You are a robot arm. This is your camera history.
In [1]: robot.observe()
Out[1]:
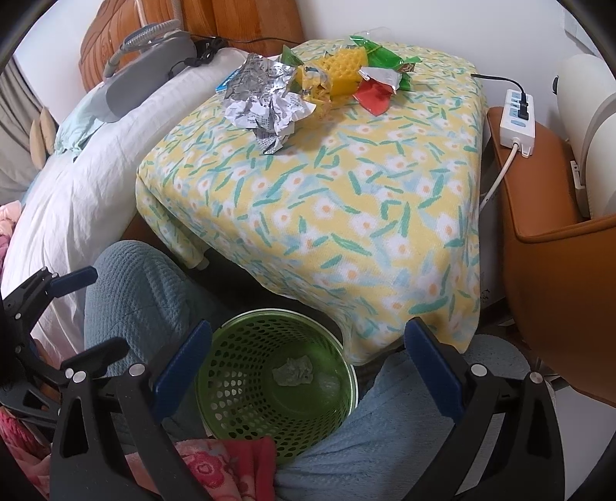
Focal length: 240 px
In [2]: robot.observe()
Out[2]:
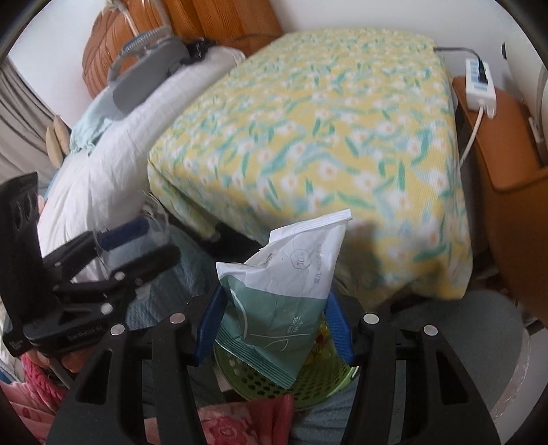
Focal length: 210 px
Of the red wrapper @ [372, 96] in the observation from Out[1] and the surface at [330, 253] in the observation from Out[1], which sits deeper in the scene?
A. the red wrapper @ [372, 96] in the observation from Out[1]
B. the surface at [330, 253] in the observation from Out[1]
A.
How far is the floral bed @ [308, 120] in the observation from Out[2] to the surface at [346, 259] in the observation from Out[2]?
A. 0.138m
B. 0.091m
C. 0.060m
A.
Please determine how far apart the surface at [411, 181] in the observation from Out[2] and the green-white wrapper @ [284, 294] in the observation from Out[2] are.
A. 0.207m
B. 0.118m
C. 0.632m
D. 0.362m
B.
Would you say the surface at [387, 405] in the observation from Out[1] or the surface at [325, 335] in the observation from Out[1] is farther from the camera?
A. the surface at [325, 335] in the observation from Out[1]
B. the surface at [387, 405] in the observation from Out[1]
A.
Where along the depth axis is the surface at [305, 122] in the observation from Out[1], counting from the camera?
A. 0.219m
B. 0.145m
A.
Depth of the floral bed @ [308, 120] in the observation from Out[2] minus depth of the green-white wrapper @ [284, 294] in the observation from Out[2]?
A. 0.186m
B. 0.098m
B.
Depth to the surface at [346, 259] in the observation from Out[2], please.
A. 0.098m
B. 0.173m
B.
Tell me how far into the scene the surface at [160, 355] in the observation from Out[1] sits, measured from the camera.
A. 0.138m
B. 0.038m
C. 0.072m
C.
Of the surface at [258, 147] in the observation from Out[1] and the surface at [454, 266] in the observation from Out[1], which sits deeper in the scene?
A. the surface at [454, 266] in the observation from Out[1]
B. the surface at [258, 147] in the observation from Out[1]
B.
